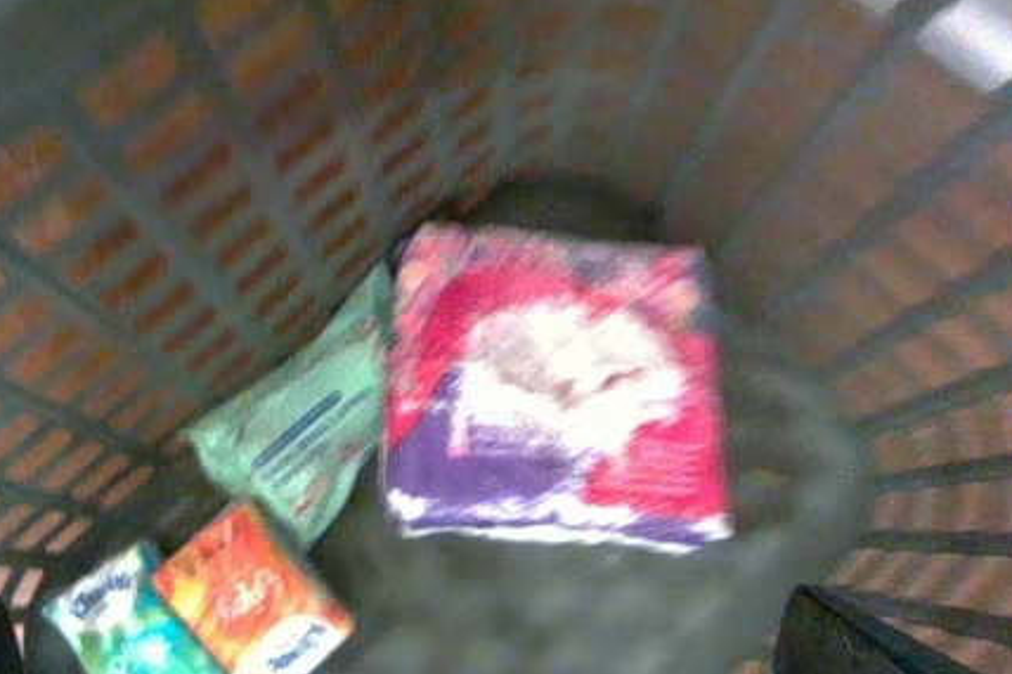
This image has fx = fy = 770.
**In this gripper camera view, is the orange snack packet at (263, 613) too wide to fit between fingers that open to 4 centimeters?
A. Yes B. No**
A

**the move from the orange snack packet at (263, 613) to the pale green packet at (152, 670) in camera left/right, up/down, forward/back?
A. left by 4.7 centimeters, then down by 2.4 centimeters, then forward by 0.0 centimeters B. right by 4.7 centimeters, then up by 2.4 centimeters, then forward by 0.0 centimeters C. right by 4.7 centimeters, then down by 2.4 centimeters, then forward by 0.0 centimeters D. left by 4.7 centimeters, then up by 2.4 centimeters, then forward by 0.0 centimeters**
A

